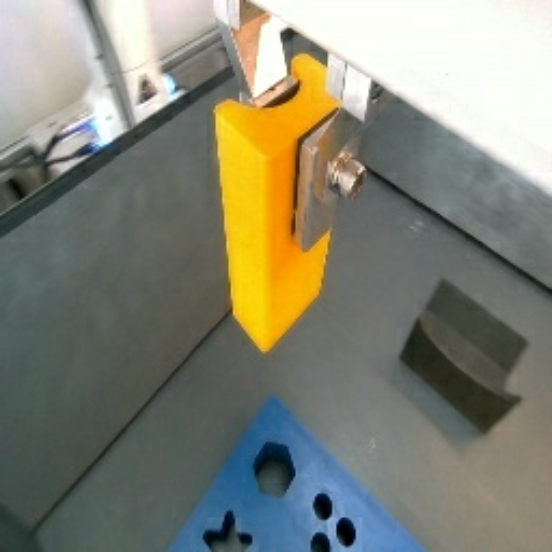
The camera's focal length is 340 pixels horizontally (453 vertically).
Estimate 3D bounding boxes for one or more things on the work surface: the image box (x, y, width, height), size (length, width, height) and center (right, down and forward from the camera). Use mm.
- dark gray curved block: [401, 280, 125, 151]; [117, 110, 64]; [243, 67, 434] mm

